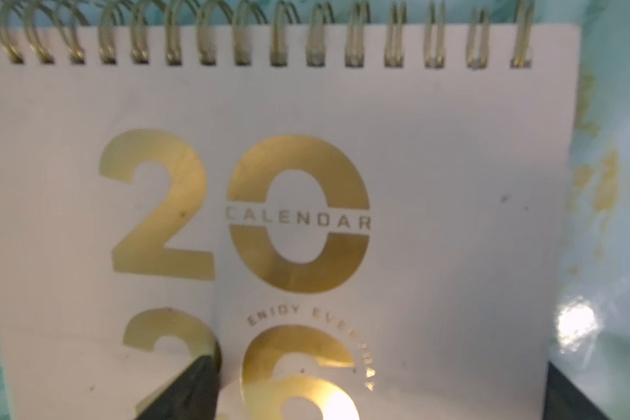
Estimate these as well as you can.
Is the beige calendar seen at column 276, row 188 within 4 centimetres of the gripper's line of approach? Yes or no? No.
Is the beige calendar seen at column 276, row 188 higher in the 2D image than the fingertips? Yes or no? Yes.
